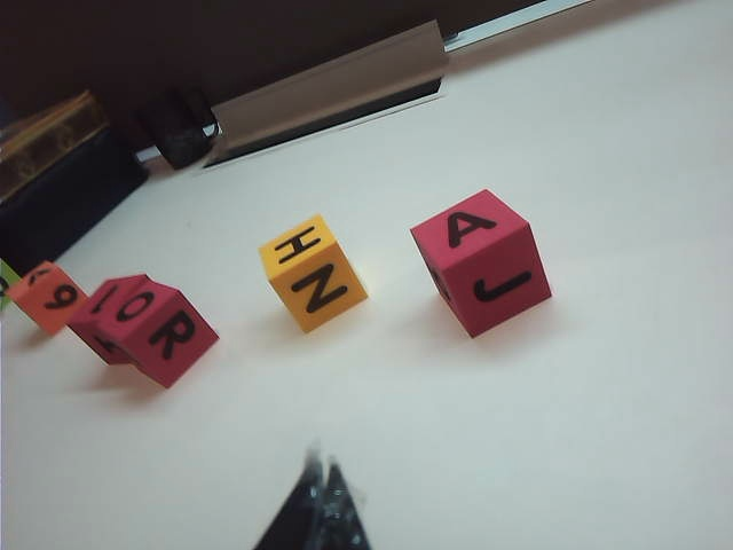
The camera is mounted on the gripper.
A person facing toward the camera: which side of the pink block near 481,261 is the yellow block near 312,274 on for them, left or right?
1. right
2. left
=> 1
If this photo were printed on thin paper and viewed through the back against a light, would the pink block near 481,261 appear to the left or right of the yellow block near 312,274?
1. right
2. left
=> 2
